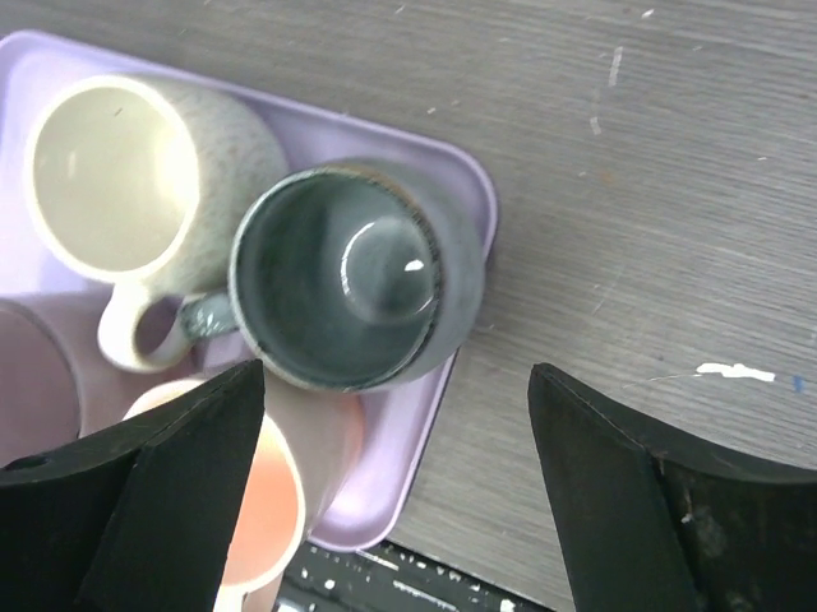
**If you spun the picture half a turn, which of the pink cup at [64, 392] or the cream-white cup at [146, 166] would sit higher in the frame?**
The pink cup

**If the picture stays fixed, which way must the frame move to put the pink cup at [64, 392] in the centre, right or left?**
Left

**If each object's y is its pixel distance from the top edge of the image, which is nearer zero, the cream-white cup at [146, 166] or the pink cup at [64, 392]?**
The cream-white cup

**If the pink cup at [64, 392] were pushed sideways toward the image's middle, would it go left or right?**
Right

